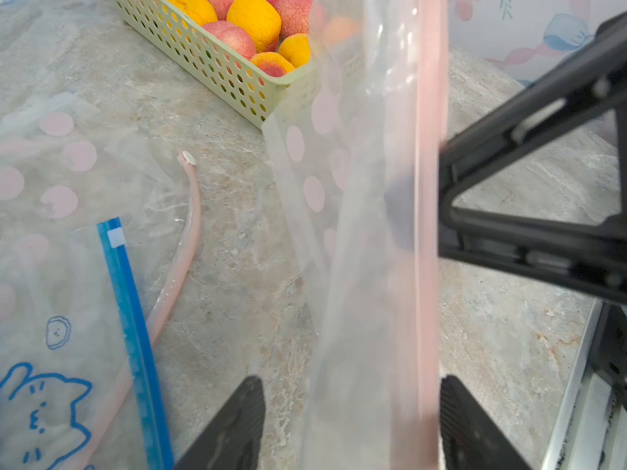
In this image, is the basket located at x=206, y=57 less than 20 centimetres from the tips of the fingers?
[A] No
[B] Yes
A

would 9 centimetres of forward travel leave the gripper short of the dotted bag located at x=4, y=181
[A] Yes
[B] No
A

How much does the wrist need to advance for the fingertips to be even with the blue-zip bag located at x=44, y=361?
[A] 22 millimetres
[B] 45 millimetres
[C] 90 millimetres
C

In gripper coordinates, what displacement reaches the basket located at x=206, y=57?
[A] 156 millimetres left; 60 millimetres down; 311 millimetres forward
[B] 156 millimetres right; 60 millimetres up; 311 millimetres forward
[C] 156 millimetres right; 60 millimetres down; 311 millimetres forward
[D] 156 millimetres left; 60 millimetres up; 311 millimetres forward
D

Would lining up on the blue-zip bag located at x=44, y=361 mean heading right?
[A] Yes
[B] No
B

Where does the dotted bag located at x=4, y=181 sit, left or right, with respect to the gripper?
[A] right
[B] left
B

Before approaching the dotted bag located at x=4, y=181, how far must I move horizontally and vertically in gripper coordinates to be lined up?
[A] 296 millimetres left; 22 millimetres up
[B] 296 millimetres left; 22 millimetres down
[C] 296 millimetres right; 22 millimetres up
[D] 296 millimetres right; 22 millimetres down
B

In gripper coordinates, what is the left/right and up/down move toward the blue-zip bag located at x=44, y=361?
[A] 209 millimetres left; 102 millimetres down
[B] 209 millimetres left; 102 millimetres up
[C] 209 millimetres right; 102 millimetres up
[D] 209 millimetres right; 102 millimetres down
A

